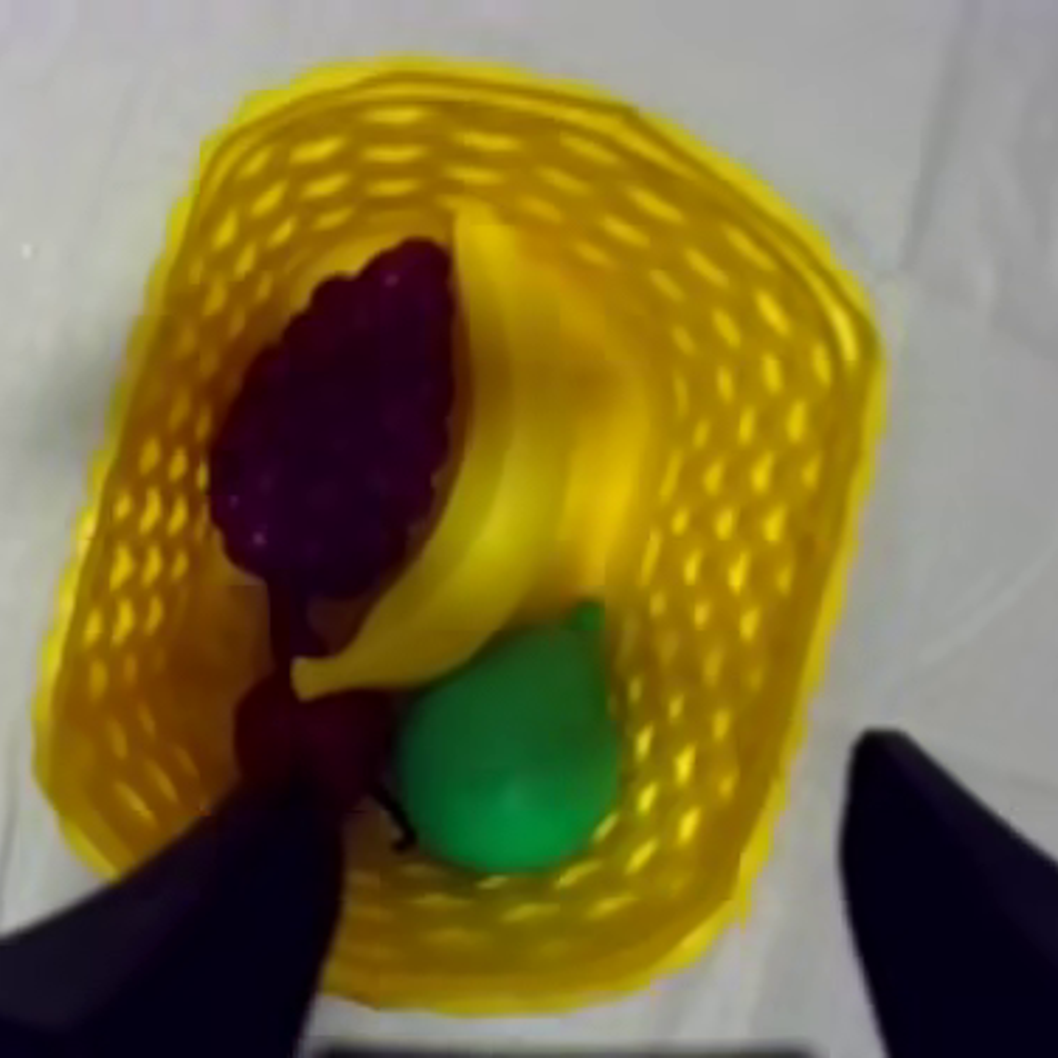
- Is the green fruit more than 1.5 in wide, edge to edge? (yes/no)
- yes
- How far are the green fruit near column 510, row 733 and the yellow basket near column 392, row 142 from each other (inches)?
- It comes to 6.3 in.
